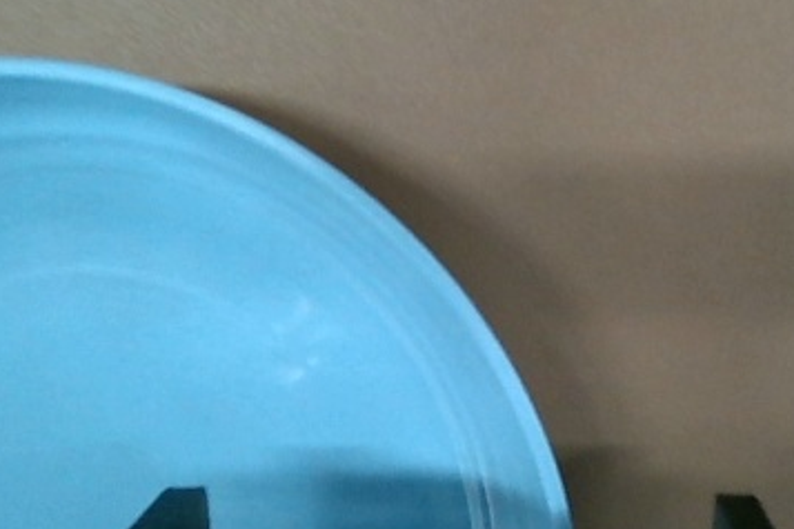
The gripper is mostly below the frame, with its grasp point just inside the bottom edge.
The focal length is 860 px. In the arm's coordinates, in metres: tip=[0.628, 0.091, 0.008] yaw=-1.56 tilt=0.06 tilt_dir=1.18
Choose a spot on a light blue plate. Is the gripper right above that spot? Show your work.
Light blue plate: pixel (92, 292)
Spot straight below the gripper: (474, 494)
Offset right in the image: about -0.079 m
Offset up in the image: about 0.041 m
Image right, in the arm's axes = (cos(yaw), sin(yaw)) = (cos(-1.56), sin(-1.56)) = (0.011, -1.000)
Image up, in the arm's axes = (-sin(yaw), cos(yaw)) = (1.000, 0.011)
Move = offset right * image right + offset up * image up = -0.079 * (0.011, -1.000) + 0.041 * (1.000, 0.011) = (0.040, 0.079) m
Target = tip + move = (0.628, 0.091) + (0.040, 0.079) = (0.668, 0.170) m
Distance to move = sqrt(0.040^2 + 0.079^2) = 0.089 m
Lined up (within 0.02 m)? 0.089 >= 0.02, so no
